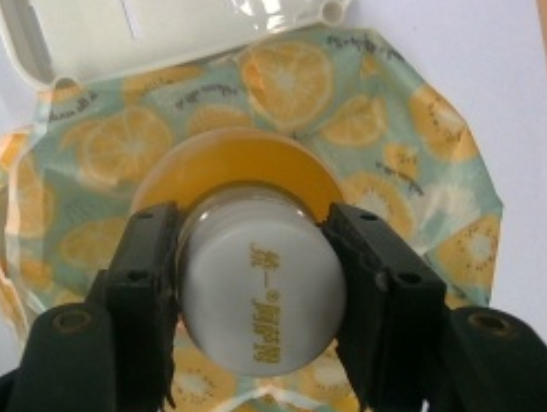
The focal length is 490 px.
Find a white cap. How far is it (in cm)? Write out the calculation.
Location: (261, 281)
Endpoints: (262, 199), (262, 375)
Size in the image = 375 - 199 = 176 px
Real size ≈ 3.4 cm
Distance from the camera = focal length * real size / size in the image = 490 * 3.4 / 176 = 9.5 cm
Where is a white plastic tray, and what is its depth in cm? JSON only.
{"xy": [105, 16], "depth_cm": 29.6}
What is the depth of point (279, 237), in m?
0.09
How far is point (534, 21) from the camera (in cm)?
34.7
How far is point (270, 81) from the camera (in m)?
0.26
